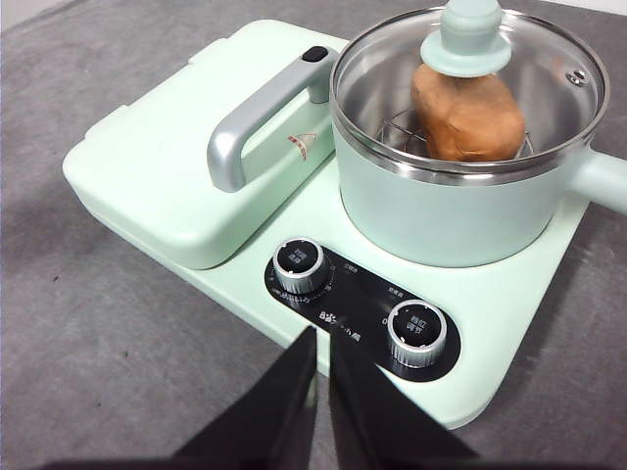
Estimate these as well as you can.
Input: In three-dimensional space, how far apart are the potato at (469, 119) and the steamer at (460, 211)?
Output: about 2.2 inches
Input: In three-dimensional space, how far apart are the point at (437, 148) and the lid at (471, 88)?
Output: about 1.6 inches
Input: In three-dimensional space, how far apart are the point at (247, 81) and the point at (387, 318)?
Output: about 9.5 inches
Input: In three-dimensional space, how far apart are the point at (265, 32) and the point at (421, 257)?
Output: about 11.3 inches
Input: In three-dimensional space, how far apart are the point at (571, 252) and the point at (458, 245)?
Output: about 5.5 inches
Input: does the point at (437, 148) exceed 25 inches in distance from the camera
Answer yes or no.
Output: no
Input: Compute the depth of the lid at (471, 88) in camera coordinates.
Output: about 10.5 inches
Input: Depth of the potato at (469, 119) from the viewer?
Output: about 10.2 inches
